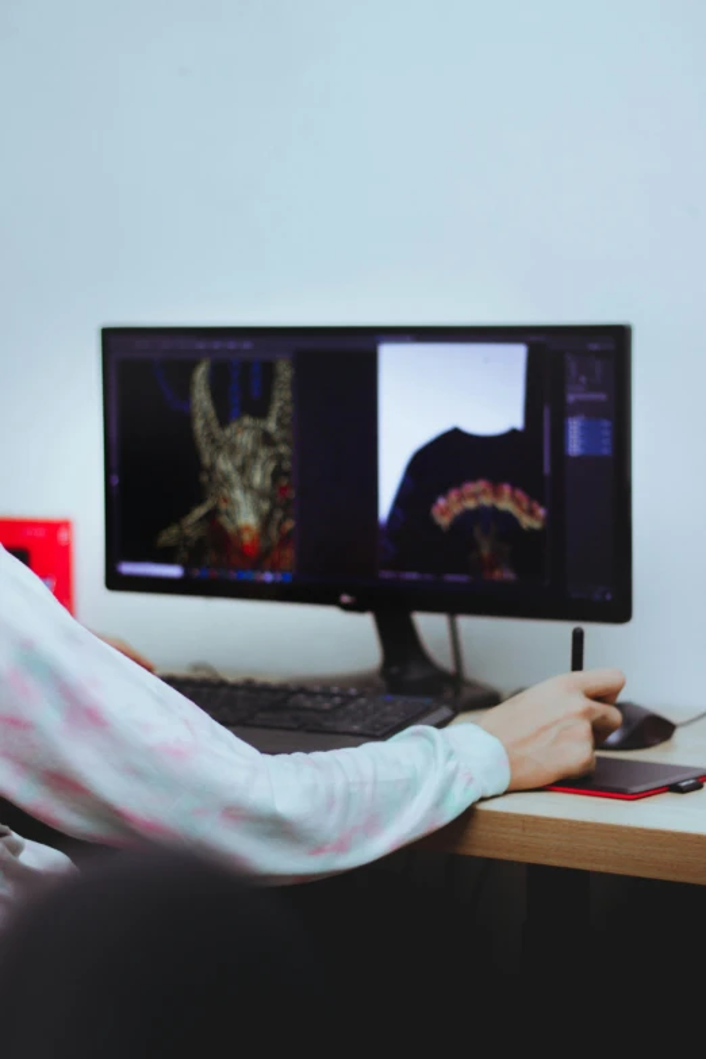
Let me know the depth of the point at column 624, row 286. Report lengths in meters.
2.25 meters

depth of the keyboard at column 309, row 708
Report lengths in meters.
2.04 meters

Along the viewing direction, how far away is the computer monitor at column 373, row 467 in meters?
2.18 meters

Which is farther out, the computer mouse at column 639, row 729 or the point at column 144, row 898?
the computer mouse at column 639, row 729

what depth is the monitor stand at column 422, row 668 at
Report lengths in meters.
2.23 meters

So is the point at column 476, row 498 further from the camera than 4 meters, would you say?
no

